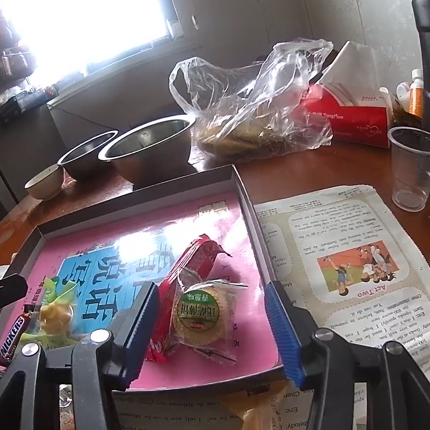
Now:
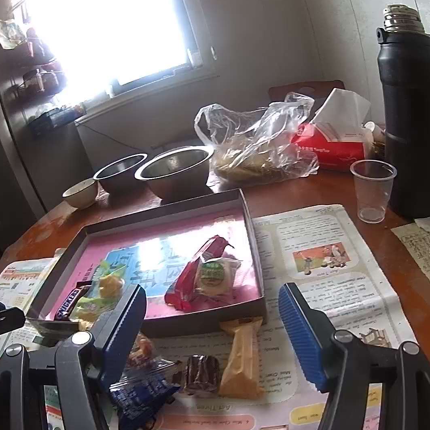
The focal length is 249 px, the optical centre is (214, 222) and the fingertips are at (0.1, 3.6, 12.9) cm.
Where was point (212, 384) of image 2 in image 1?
out of view
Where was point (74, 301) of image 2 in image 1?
[16, 337]
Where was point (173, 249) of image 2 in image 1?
[143, 255]
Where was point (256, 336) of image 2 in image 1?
[277, 420]
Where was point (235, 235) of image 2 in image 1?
[230, 233]
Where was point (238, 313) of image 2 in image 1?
[245, 385]
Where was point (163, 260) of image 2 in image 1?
[129, 273]
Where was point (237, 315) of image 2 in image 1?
[244, 386]
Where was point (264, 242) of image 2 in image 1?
[274, 243]
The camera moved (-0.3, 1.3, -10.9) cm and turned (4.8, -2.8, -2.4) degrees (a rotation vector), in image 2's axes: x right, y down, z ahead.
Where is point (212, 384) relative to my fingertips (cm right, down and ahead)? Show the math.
Same point in image 1: out of view, so can't triangulate
Depth: about 16.5 cm
Right of the camera: about -0.2 cm
Down from the camera: about 12.6 cm
Offset = (right, down, depth) - fingertips = (-0.2, 12.6, 16.5) - (0.1, 3.6, 12.9) = (-0.3, 9.0, 3.6) cm
If I closed now, would that point be between the fingertips? no
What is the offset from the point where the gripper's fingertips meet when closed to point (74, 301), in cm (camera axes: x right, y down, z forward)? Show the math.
Same point in image 1: (16, 337)
Lens distortion: too large to triangulate
Depth: about 26.8 cm
Right of the camera: about -17.8 cm
Down from the camera: about 10.0 cm
Offset = (right, down, depth) - fingertips = (-17.8, 10.0, 26.8) - (0.1, 3.6, 12.9) = (-17.9, 6.4, 13.9) cm
If I closed now, would that point be between the fingertips? no
